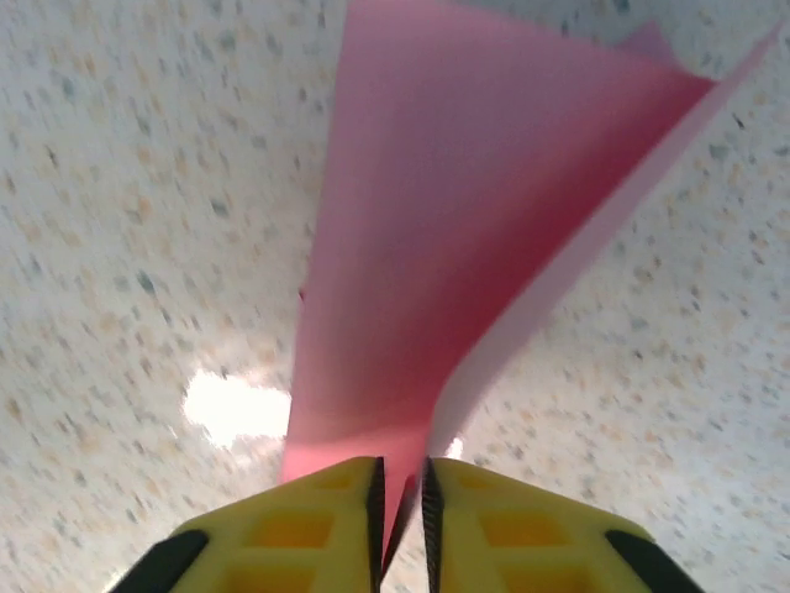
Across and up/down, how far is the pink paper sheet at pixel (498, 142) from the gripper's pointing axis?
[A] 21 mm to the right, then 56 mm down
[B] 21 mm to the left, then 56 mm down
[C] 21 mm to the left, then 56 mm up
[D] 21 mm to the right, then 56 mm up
D
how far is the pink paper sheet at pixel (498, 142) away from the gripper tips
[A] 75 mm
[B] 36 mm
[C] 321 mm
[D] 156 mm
A
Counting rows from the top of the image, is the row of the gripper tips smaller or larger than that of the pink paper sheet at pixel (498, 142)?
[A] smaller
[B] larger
B
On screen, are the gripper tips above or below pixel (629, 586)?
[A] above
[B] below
A
